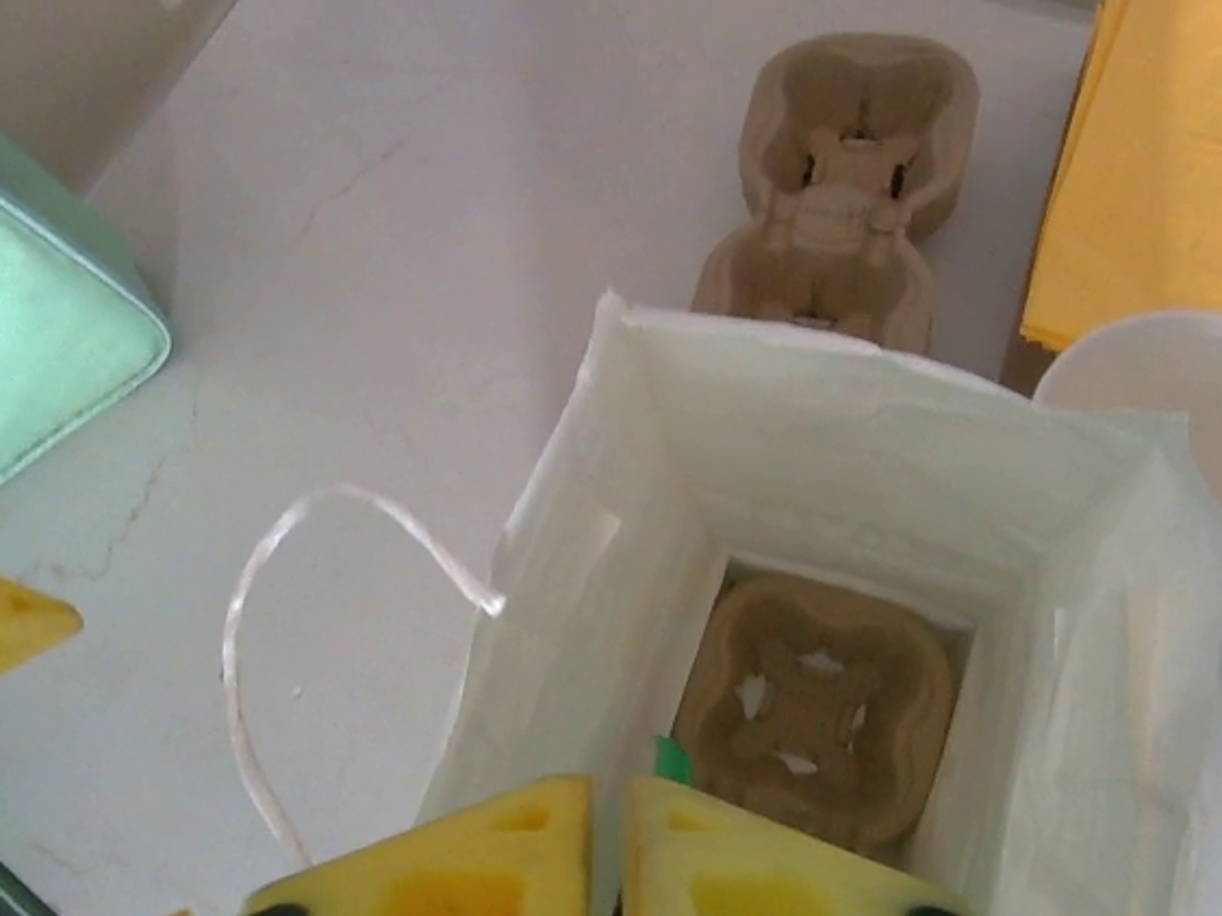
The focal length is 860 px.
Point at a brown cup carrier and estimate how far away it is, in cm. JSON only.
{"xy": [860, 120], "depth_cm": 43.9}
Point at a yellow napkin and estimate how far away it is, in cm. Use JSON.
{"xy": [1175, 196], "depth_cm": 37.8}
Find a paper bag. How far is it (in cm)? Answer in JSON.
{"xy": [1060, 535], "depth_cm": 22.1}
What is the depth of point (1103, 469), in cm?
17.7
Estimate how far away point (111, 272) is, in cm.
47.4
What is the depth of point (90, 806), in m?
0.463
